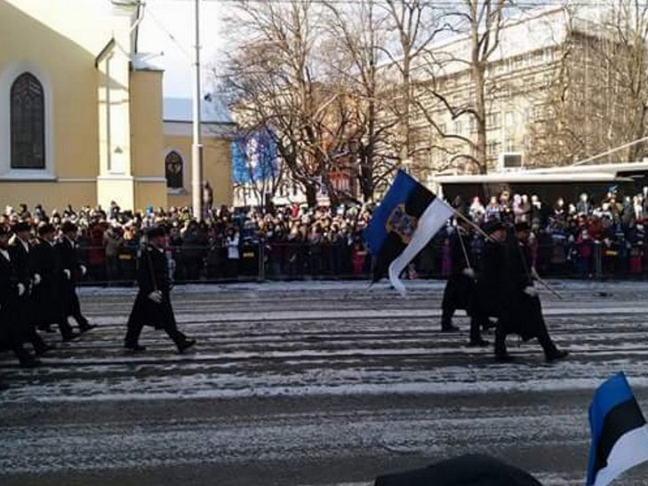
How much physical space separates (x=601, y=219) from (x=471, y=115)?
19.0 metres

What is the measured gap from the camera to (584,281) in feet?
73.3

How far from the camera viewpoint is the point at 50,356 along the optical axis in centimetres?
1109

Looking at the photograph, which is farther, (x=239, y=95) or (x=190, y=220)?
(x=239, y=95)

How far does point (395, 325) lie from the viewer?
1360 centimetres

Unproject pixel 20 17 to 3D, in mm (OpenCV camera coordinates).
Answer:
(-13024, -9702, 34919)

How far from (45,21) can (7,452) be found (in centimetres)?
3225

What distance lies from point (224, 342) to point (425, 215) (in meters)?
3.55

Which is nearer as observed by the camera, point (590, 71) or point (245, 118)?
point (245, 118)

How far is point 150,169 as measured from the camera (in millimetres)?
36491

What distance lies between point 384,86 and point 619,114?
15.0 m

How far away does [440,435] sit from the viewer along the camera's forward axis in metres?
6.93

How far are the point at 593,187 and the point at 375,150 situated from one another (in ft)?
40.5

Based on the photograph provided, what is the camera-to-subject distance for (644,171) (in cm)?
2865

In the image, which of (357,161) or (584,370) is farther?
(357,161)

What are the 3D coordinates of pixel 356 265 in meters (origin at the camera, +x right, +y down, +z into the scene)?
(0.89, 0.62, 22.69)

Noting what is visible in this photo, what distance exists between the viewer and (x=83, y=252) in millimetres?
21260

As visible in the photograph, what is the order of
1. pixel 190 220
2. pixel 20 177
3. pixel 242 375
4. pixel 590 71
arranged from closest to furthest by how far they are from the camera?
pixel 242 375, pixel 190 220, pixel 20 177, pixel 590 71

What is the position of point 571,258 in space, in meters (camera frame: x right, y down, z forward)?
(6.92, 0.45, 22.99)

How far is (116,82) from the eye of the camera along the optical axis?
116 ft

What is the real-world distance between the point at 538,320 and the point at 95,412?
5.48 meters

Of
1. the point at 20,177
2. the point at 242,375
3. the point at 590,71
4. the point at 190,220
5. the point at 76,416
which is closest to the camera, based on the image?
the point at 76,416

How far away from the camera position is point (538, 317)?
10.3 m
